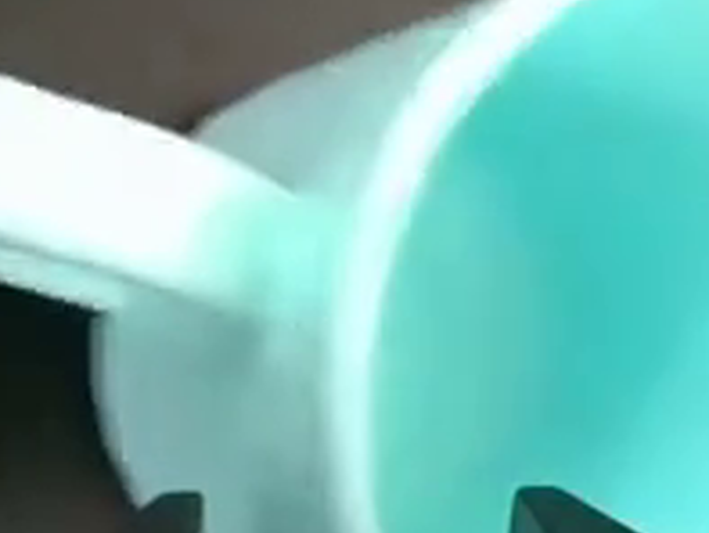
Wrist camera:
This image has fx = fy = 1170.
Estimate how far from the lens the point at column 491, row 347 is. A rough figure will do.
About 189 mm
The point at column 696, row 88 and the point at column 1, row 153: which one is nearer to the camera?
The point at column 1, row 153
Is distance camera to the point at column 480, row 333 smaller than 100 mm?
No
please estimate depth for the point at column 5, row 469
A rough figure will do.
About 169 mm
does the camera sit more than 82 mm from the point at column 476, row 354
Yes
